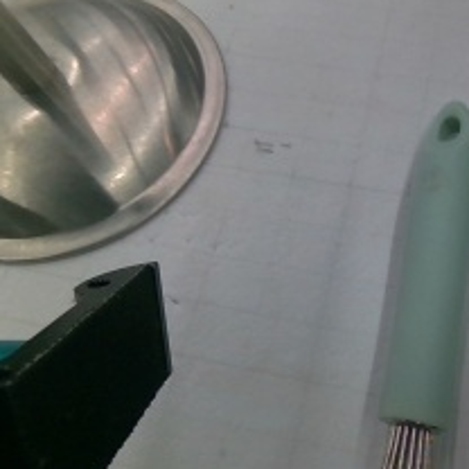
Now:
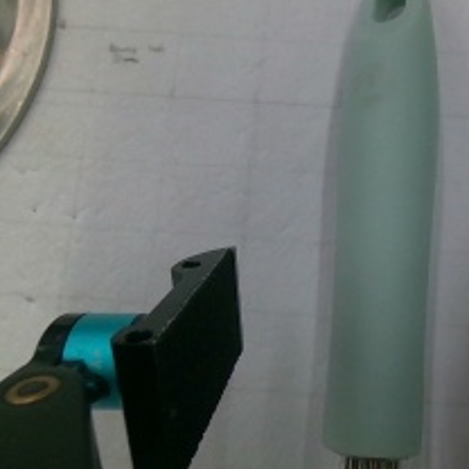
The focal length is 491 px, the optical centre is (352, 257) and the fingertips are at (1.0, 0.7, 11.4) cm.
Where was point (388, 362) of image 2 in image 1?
[429, 354]
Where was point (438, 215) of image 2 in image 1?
out of view
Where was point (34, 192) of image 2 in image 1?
[190, 230]
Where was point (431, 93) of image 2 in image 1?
out of view
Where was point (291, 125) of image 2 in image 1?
[373, 203]
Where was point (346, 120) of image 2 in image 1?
[413, 202]
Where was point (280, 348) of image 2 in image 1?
[349, 356]
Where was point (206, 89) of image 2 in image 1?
[317, 173]
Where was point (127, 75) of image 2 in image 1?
[264, 160]
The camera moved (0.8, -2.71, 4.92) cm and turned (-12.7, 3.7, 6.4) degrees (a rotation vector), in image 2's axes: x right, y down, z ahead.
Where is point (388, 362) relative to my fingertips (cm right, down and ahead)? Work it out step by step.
Match in image 1: (429, 354)
Lens distortion: small
With the camera's turn undone = (429, 354) rotated by (12.7, -3.7, -6.4) degrees = (400, 237)
Disparity in y = 237 - 362 = -125 px
Pixels from centre = 237 - 257 = -20 px
Depth = (focal length * move down - pixels from centre * move ahead) / disparity = (491 * (-2.71) - (-20) * 4.92) / (-125) = (-1330.61 - (-98.4)) / (-125) = -1232.21 / (-125) = 9.9 cm
Right of the camera = (x - centre x) * depth / focal length = (388 - 352) * 9.9 / 491 = 0.7 cm
Down from the camera = (y - centre y) * depth / focal length = (362 - 257) * 9.9 / 491 = 2.1 cm
From the fingertips = (right, down, depth) - fingertips = (0.7, 2.1, 9.9) - (1.0, 0.7, 11.4) = (-0.3, 1.4, -1.5) cm
Between the fingers? yes
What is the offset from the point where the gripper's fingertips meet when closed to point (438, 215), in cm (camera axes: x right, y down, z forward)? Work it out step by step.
Match in image 1: out of view, so can't triangulate
Estimated depth ≈ 13.4 cm
Right of the camera = (x - centre x) * depth / focal length = (438 - 352) * 13.4 / 491 = 2.3 cm
Down from the camera = (y - centre y) * depth / focal length = (215 - 257) * 13.4 / 491 = -1.1 cm
From the fingertips = (right, down, depth) - fingertips = (2.3, -1.1, 13.4) - (1.0, 0.7, 11.4) = (1.3, -1.8, 2.0) cm
Between the fingers? no
